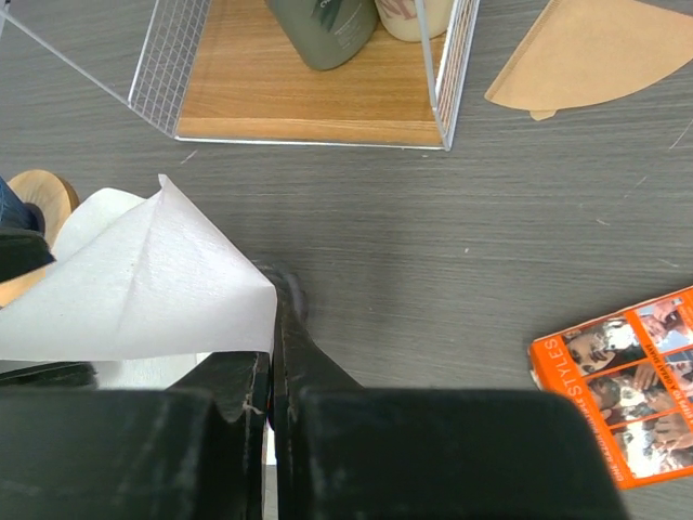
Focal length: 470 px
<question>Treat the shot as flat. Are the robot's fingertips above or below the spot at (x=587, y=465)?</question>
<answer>above</answer>
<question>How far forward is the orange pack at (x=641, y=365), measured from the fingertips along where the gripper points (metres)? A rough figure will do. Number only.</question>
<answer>0.06</answer>
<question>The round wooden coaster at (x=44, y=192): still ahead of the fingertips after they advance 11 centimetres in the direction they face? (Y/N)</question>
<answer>Y</answer>
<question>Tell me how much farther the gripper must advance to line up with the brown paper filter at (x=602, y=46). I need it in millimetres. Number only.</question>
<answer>280</answer>
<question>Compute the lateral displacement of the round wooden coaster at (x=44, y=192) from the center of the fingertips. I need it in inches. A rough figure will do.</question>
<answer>8 left</answer>
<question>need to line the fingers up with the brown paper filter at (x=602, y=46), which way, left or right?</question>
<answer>right</answer>
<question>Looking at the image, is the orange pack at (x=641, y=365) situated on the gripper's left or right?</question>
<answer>right</answer>
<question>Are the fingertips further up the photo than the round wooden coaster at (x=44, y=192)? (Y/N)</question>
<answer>N</answer>
